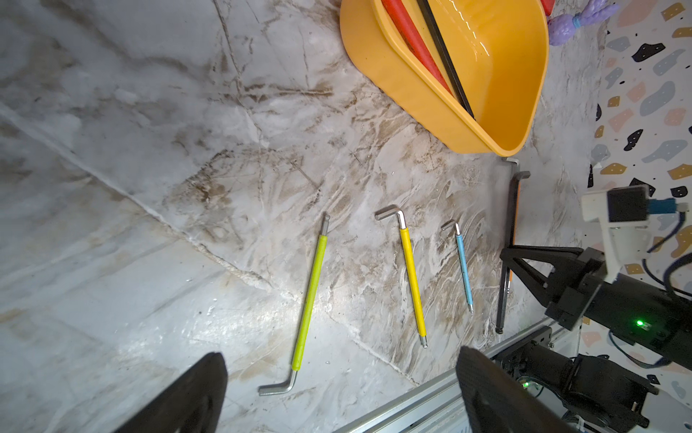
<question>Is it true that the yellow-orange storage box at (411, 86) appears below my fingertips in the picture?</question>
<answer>No.</answer>
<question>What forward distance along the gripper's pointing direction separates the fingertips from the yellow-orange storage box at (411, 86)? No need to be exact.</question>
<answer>17 centimeters from the fingertips.</answer>
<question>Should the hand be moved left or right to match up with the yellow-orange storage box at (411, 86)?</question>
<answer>Right for the yellow-orange storage box at (411, 86).</answer>
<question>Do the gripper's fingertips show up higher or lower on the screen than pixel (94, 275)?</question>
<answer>In the picture, the gripper's fingertips appear lower than pixel (94, 275).</answer>
